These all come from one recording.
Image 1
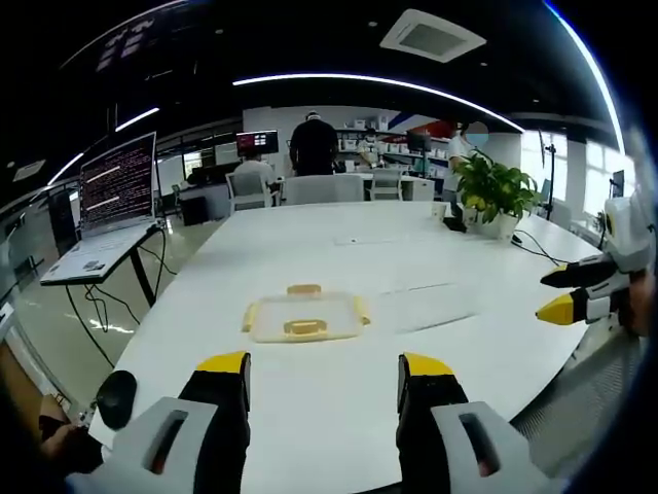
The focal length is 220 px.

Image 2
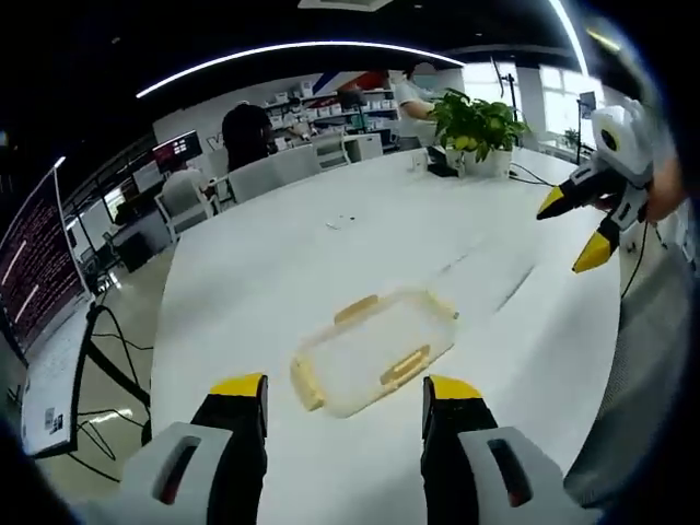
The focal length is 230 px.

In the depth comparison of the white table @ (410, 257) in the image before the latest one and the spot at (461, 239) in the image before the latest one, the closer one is the white table @ (410, 257) in the image before the latest one.
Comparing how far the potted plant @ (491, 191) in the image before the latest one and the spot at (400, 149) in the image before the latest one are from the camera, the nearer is the potted plant @ (491, 191) in the image before the latest one.
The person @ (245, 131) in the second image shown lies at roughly 1786 millimetres from the camera.
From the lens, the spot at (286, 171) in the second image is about 1029 millimetres away.
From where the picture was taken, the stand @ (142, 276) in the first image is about 543 millimetres away.
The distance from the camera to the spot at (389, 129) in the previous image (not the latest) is 4908 millimetres.
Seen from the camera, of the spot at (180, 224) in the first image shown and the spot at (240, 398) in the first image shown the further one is the spot at (180, 224) in the first image shown.
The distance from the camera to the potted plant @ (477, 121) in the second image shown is 560 millimetres.
